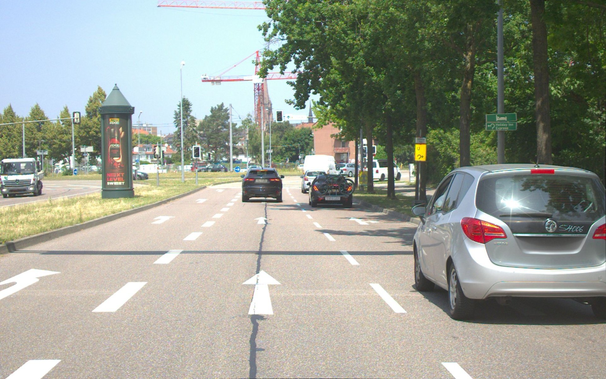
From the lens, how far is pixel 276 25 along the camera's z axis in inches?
1577

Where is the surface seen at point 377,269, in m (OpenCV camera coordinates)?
(1.18, 1.28, 16.63)

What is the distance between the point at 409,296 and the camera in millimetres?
13014

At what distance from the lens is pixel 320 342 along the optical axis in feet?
31.3

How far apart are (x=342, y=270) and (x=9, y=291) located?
513 centimetres

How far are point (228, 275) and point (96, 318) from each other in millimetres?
4634

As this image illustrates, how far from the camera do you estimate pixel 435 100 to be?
137 feet

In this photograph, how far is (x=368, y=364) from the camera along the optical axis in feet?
27.8

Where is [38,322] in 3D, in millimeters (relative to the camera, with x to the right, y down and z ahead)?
(-2591, 1340, 10676)

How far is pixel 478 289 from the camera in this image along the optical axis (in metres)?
10.2

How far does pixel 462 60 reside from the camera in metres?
35.1

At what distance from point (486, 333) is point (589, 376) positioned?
6.93 ft

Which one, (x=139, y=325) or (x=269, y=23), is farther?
(x=269, y=23)

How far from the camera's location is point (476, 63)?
32.3m

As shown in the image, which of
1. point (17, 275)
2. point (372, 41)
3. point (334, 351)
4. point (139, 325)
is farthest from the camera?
point (372, 41)

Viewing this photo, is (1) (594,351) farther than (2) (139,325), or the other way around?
(2) (139,325)

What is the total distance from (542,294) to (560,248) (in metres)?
0.47

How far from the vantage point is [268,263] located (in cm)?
1754

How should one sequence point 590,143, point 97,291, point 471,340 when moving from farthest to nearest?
point 590,143 > point 97,291 > point 471,340

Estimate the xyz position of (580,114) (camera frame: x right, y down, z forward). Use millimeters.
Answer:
(10534, -2670, 40806)

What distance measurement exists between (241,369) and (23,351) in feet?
6.86

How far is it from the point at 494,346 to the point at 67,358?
11.9ft

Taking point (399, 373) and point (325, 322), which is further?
point (325, 322)
